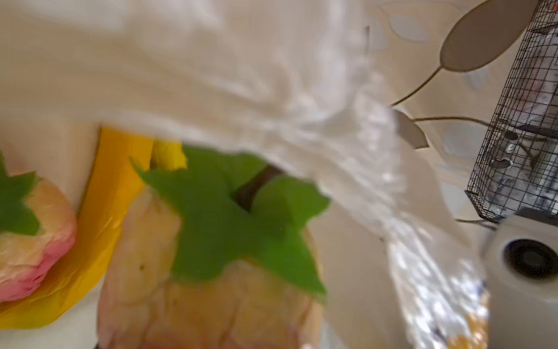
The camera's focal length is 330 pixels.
Prompt: what depth is the curved banana at (81, 262) at
a) 37 cm
b) 75 cm
c) 9 cm
d) 18 cm
Response: d

Prompt: How far away from the viewer does the strawberry at (209, 319) sit?
a) 14 cm
b) 7 cm
Response: b

Prompt: Is point (511, 93) farther from the camera than point (441, 93), or is it the other way around?
a) point (511, 93)
b) point (441, 93)
Response: b

Prompt: Is point (117, 337) in excess of 3 cm from the lens?
a) No
b) Yes
Response: b

